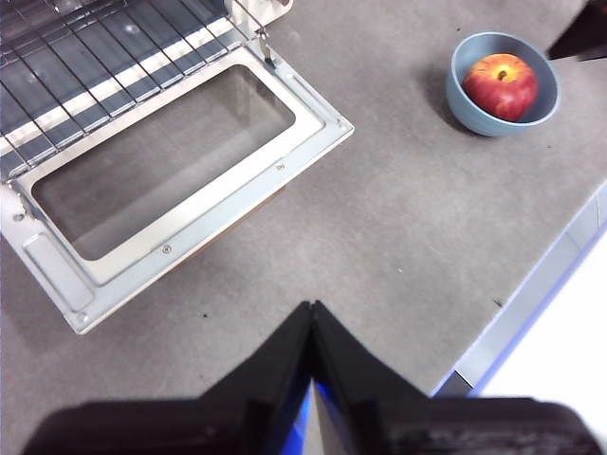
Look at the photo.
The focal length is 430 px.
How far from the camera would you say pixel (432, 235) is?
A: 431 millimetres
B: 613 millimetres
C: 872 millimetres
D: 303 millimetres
A
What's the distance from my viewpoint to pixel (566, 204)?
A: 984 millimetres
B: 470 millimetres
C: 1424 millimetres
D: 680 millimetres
B
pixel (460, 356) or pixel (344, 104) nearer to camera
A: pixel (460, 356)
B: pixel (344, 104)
A
